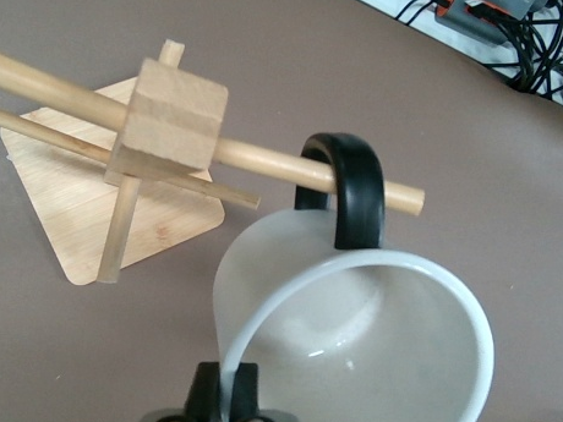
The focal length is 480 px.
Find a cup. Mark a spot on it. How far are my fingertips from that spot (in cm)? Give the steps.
Where the fingertips would meet: at (226, 407), depth: about 16.4 cm
Cup: at (367, 339), depth: about 21.1 cm
Ahead = object depth - fingertip depth = 21.1 - 16.4 = 4.7 cm
Right of the fingertips: about 6.0 cm
Down from the fingertips: about -1.3 cm
Total distance = sqrt(ahead^2 + right^2 + down^2) = sqrt(4.7^2 + 6.0^2 + (-1.3)^2) = 7.7 cm
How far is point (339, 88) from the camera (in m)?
0.521
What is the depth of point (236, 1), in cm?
48.0
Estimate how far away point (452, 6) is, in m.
0.540
